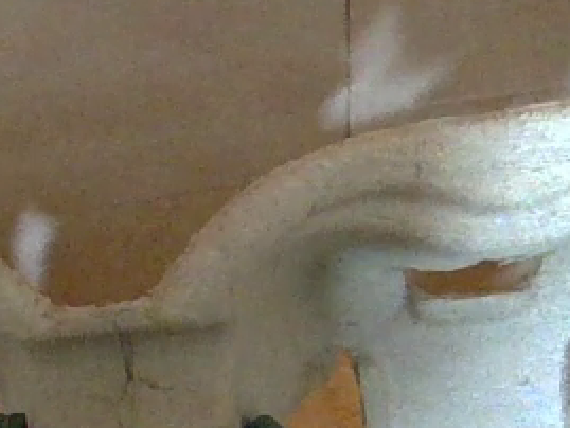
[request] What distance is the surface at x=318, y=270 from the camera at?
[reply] 14.4 cm.
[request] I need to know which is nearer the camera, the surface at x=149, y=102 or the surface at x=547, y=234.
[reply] The surface at x=547, y=234.
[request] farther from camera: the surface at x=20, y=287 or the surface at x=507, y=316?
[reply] The surface at x=507, y=316.
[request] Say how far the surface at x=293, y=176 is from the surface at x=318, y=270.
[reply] 2.5 cm.
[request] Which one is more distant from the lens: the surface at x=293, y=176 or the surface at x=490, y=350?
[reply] The surface at x=490, y=350.
